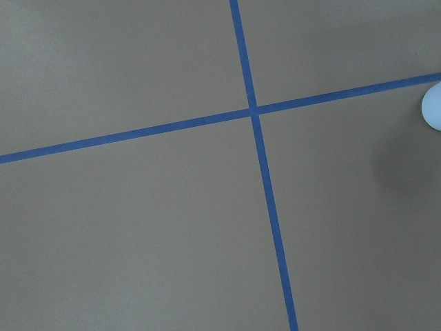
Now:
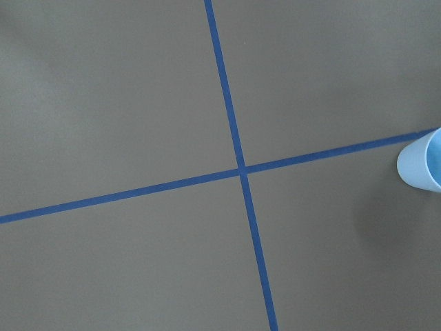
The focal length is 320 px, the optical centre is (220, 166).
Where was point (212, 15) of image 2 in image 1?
out of view
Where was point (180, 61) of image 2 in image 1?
out of view
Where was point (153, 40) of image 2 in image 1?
out of view
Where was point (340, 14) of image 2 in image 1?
out of view
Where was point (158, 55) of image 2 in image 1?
out of view
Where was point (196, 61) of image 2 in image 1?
out of view
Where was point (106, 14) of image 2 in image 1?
out of view
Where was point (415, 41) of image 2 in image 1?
out of view
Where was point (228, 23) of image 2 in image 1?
out of view
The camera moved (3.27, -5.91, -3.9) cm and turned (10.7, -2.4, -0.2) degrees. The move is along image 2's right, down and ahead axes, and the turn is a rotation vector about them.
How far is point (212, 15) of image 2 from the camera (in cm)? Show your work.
In image 1: out of view, so can't triangulate
Estimated depth: about 49.2 cm
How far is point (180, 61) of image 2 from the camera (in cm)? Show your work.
In image 1: out of view, so can't triangulate
Estimated depth: about 48.4 cm
